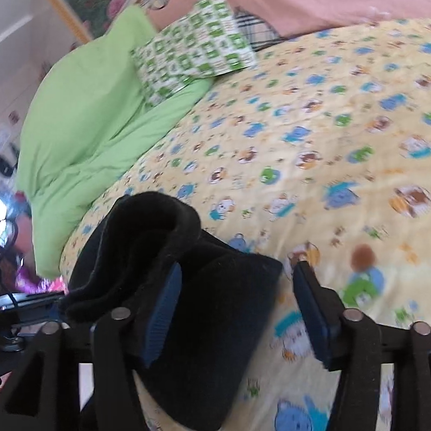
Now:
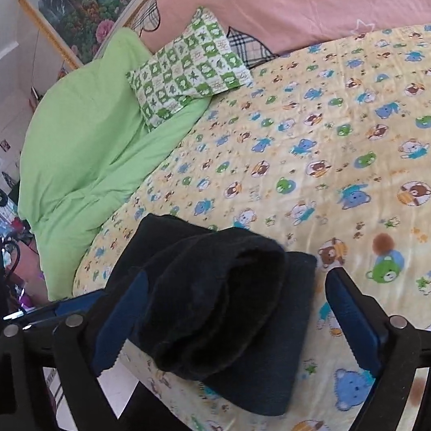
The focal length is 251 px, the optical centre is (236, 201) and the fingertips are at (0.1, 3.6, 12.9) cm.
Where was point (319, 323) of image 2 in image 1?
[272, 340]
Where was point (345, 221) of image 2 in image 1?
[325, 223]
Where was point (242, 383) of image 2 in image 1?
[175, 391]
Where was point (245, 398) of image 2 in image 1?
[176, 408]
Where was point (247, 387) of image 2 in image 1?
[180, 397]
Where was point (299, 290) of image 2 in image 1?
[256, 298]
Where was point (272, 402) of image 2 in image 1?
[207, 415]
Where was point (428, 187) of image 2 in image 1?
[428, 194]
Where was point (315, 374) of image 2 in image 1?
[257, 397]
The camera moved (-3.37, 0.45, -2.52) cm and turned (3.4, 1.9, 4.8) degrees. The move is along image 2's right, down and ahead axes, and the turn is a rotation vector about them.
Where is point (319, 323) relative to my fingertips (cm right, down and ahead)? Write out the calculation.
Same point in image 1: (272, 340)
Lens distortion: too large to triangulate
Depth ≈ 15.8 cm
Right of the camera ≈ 5.9 cm
Down from the camera ≈ 8.7 cm
From the fingertips = (right, down, depth) − fingertips = (5.9, 8.7, 15.8) − (0.1, 3.6, 12.9) = (5.8, 5.1, 2.9) cm
Is that point where the fingertips would close? no
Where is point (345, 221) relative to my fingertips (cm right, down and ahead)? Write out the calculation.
Same point in image 1: (325, 223)
Lens distortion: too large to triangulate
Depth ≈ 20.5 cm
Right of the camera ≈ 9.5 cm
Down from the camera ≈ 1.7 cm
From the fingertips = (right, down, depth) − fingertips = (9.5, 1.7, 20.5) − (0.1, 3.6, 12.9) = (9.4, -1.9, 7.6) cm
Is that point where the fingertips would close? no
